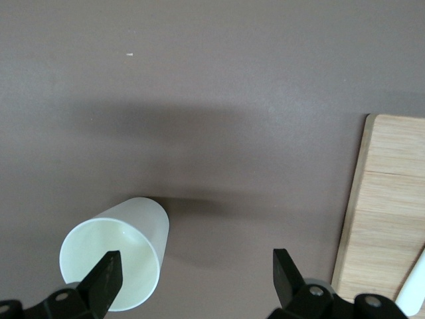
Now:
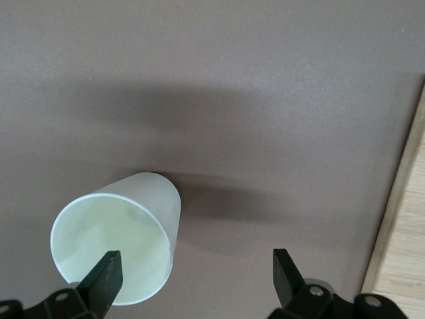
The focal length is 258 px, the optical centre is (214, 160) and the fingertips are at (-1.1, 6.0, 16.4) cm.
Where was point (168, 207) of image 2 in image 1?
[157, 227]
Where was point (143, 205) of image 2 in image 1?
[135, 226]
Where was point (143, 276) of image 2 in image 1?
[134, 287]
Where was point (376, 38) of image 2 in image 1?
[327, 84]
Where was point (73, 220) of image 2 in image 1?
[77, 241]
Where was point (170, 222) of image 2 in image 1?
[158, 241]
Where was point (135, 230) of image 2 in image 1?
[129, 248]
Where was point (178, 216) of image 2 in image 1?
[166, 236]
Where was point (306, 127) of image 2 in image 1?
[280, 145]
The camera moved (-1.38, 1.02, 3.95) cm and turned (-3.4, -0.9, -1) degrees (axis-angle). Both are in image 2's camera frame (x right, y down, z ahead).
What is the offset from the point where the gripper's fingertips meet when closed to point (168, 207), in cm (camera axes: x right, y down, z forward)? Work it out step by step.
Match in image 1: (157, 227)
Lens distortion: small
With the camera's turn undone = (157, 227) rotated by (3.4, 0.9, 1) degrees = (161, 210)
Shift in x = 161 − 168 = -7 px, too small to triangulate
Depth ≈ 17.6 cm
Right of the camera = (x − centre x) × depth / focal length = (168 − 214) × 17.6 / 258 = -3.1 cm
Down from the camera = (y − centre y) × depth / focal length = (207 − 160) × 17.6 / 258 = 3.2 cm
From the fingertips = (right, down, depth) − fingertips = (-3.1, 3.2, 17.6) − (-1.1, 6.0, 16.4) = (-2.0, -2.8, 1.2) cm
Between the fingers? no
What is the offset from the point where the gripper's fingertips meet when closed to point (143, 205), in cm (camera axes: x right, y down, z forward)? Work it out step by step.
Match in image 1: (135, 226)
Lens distortion: small
With the camera's turn undone = (135, 226) rotated by (3.4, 0.9, 1) degrees = (139, 208)
Shift in x = 139 − 143 = -4 px, too small to triangulate
Depth ≈ 14.7 cm
Right of the camera = (x − centre x) × depth / focal length = (143 − 214) × 14.7 / 258 = -4.0 cm
Down from the camera = (y − centre y) × depth / focal length = (205 − 160) × 14.7 / 258 = 2.6 cm
From the fingertips = (right, down, depth) − fingertips = (-4.0, 2.6, 14.7) − (-1.1, 6.0, 16.4) = (-2.9, -3.4, -1.7) cm
Between the fingers? no
